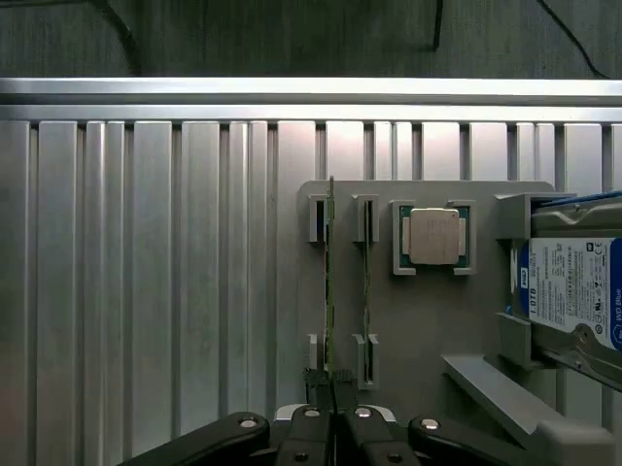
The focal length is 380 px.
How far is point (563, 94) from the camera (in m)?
0.32
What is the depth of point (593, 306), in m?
0.21
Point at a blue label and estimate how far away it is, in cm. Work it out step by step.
Location: (616, 245)
Edge pixels: (616, 239), (616, 347)
Apparent size = 347 − 239 = 108 px
Actual size ≈ 5.7 cm
Distance = focal length × actual size ÷ apparent size = 380 × 5.7 ÷ 108 = 20.1 cm
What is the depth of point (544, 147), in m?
0.32
